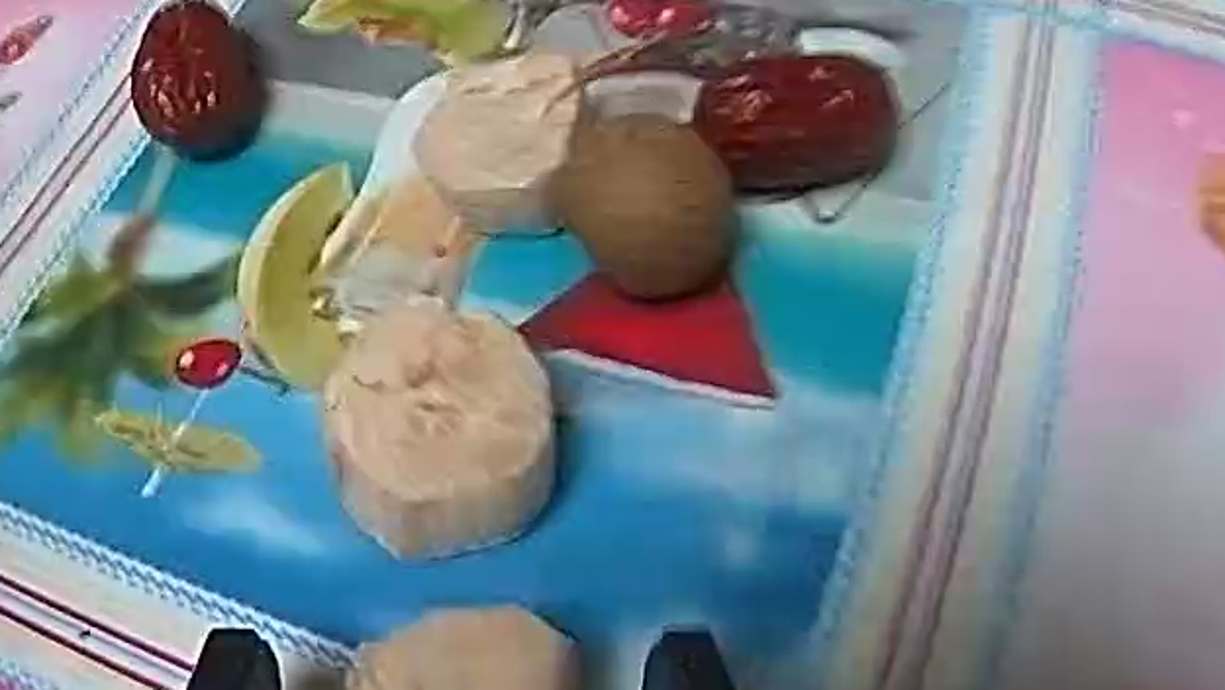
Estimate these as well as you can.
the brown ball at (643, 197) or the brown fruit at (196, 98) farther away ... the brown fruit
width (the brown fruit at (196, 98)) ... 2cm
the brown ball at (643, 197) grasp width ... 2cm
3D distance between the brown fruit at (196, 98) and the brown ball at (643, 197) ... 8cm
